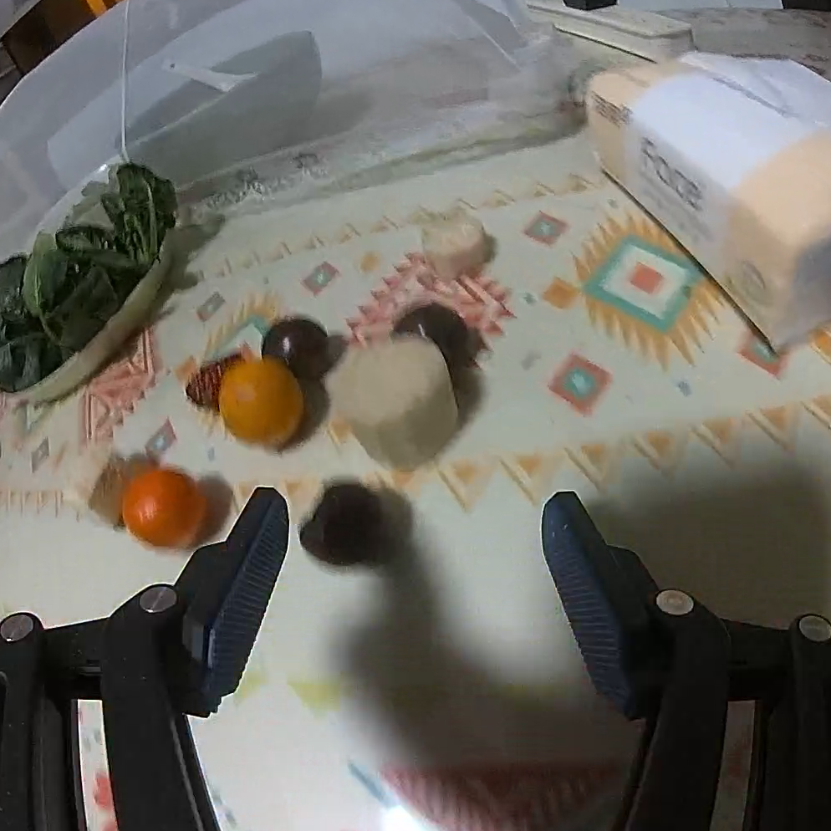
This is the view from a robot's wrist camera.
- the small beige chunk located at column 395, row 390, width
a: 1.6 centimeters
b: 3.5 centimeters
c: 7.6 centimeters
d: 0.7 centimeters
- b: 3.5 centimeters
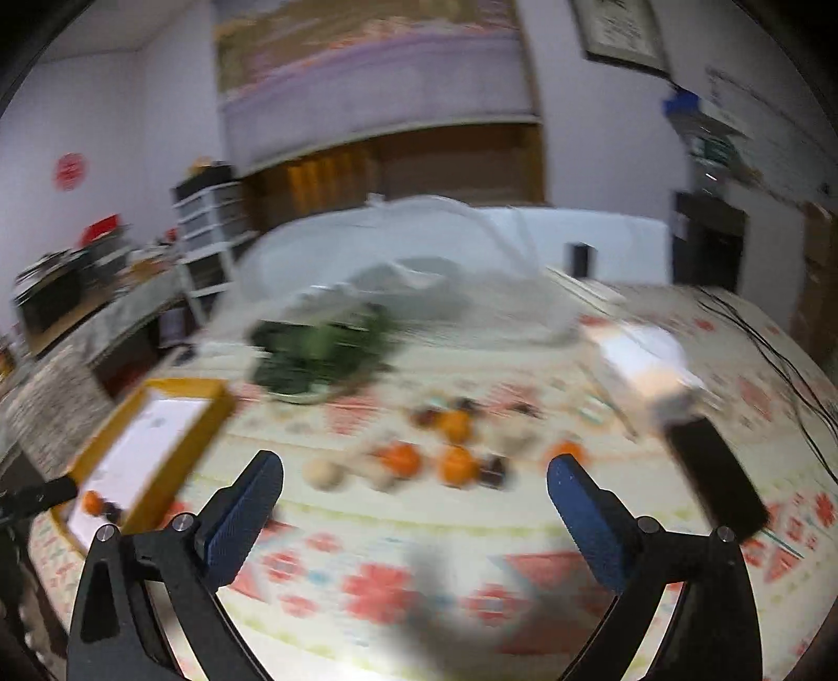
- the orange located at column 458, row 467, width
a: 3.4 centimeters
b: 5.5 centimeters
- a: 3.4 centimeters
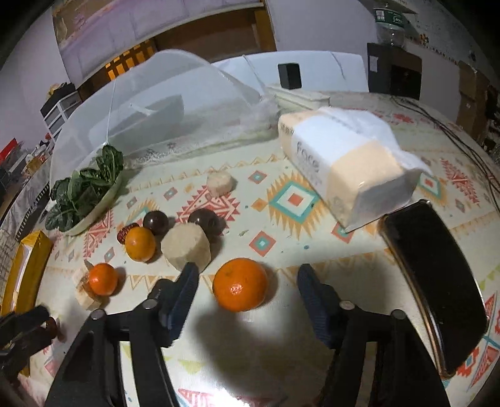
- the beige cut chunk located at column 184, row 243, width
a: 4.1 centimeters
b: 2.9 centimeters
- a: 4.1 centimeters
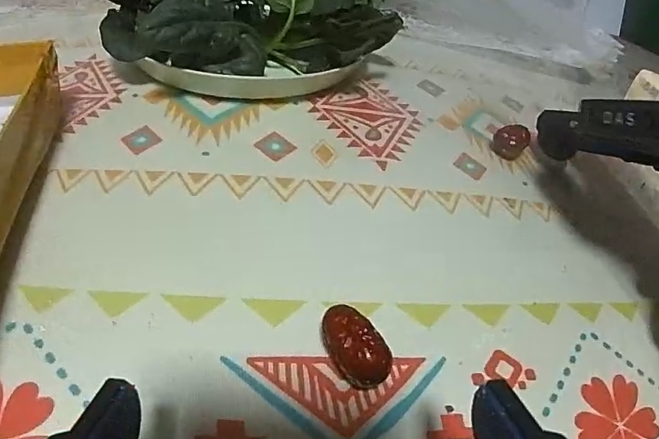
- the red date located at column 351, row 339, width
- 1.8 centimeters
